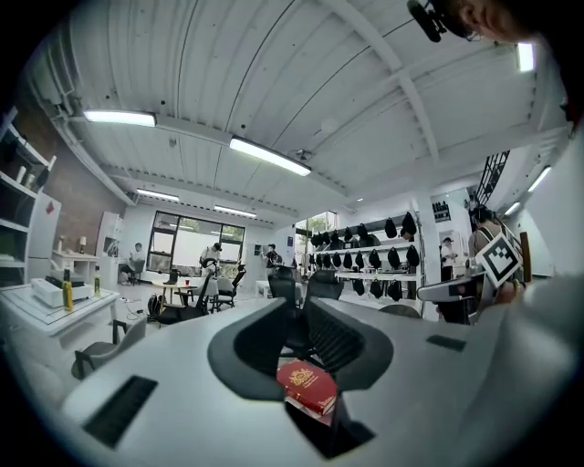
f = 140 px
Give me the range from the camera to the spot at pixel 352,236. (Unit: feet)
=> 7.2 ft
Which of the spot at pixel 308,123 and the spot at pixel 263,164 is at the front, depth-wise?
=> the spot at pixel 308,123
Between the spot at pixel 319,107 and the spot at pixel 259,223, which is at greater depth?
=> the spot at pixel 259,223
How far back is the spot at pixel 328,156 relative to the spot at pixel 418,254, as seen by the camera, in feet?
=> 2.5 ft
